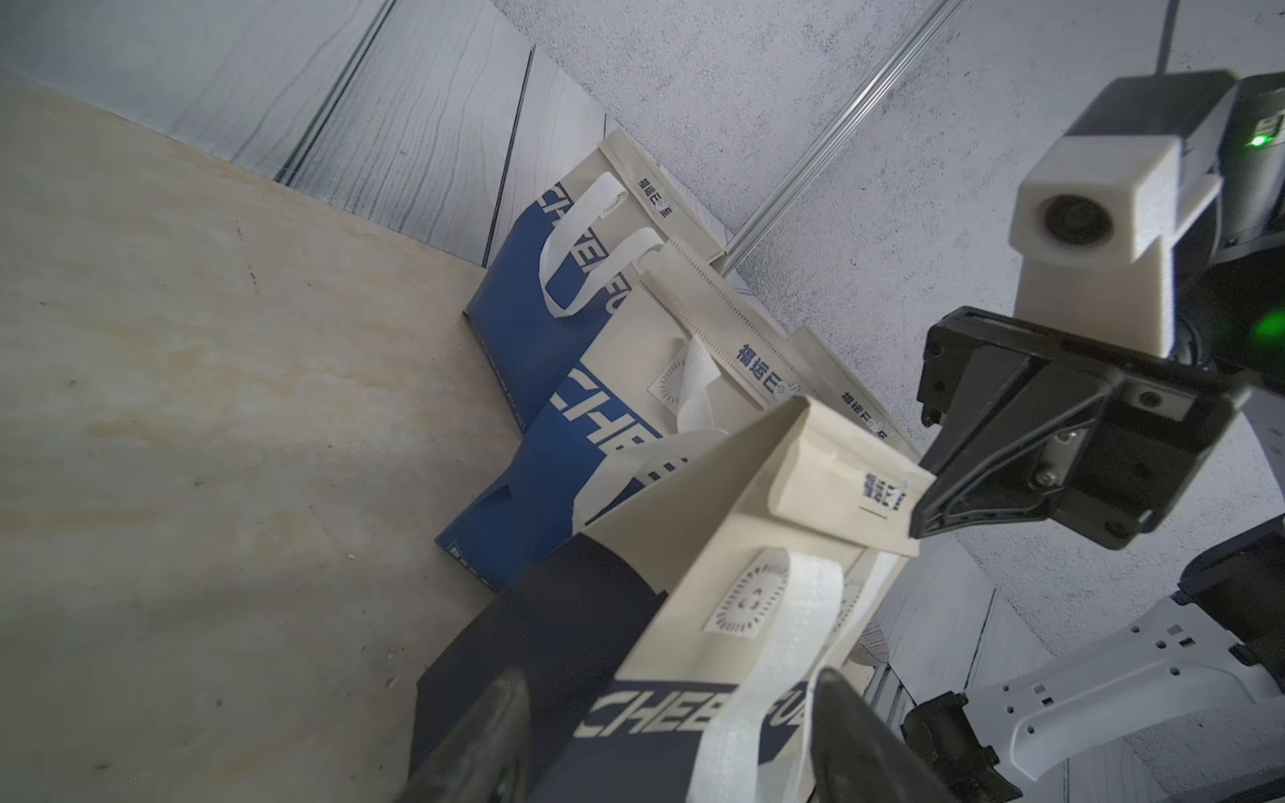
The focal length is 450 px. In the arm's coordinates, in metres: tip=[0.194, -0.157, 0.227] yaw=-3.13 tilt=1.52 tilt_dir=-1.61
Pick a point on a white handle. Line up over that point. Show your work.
White handle: pixel (604, 193)
Where the gripper would land: (639, 695)
Error right in the picture ≈ -0.070 m
Error up in the picture ≈ 0.411 m
Picture right, in the arm's axes = (cos(yaw), sin(yaw)) = (cos(-3.13), sin(-3.13)) = (-1.000, -0.012)
Picture up, in the arm's axes = (-sin(yaw), cos(yaw)) = (0.012, -1.000)
Move = error right × picture right + error up × picture up = -0.070 × (-1.000, -0.012) + 0.411 × (0.012, -1.000) = (0.075, -0.410) m
Target = tip + move = (0.194, -0.157) + (0.075, -0.410) = (0.269, -0.567) m
Distance to move = √(0.075² + (-0.410)²) = 0.417 m
Lined up before moving (within 0.02 m)? 0.417 ≥ 0.02, so no
